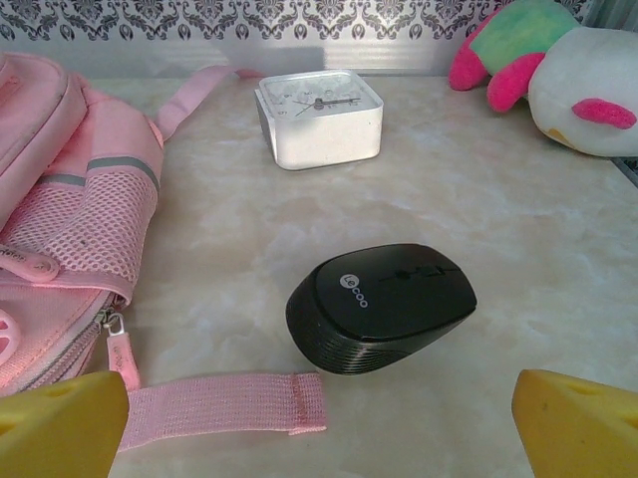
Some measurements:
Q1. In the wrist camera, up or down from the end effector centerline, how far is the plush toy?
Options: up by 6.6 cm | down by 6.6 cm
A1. up by 6.6 cm

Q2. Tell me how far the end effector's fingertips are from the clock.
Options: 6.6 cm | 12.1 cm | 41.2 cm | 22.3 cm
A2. 22.3 cm

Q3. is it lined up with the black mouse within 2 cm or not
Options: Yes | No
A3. No

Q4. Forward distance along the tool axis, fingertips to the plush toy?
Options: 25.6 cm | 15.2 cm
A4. 25.6 cm

